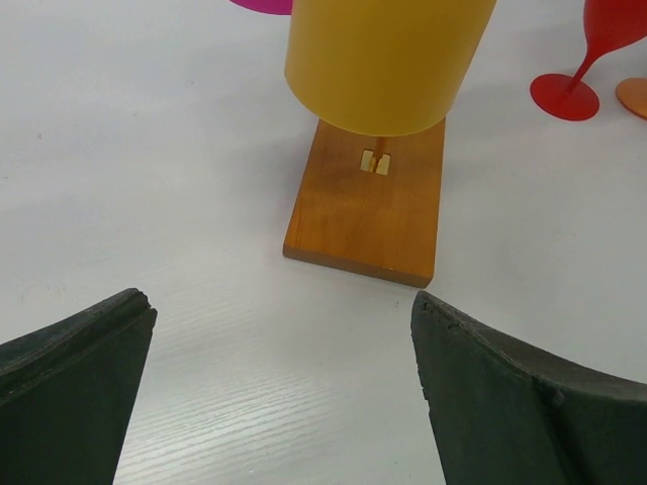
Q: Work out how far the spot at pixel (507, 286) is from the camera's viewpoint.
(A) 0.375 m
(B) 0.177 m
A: A
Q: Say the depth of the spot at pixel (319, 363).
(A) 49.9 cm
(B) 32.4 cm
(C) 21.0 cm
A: B
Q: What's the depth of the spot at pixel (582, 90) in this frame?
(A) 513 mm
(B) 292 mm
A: A
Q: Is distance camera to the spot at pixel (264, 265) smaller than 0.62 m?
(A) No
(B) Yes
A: B
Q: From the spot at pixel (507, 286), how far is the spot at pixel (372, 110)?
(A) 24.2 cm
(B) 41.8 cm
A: A
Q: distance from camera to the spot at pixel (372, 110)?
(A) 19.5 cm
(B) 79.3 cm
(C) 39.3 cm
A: A
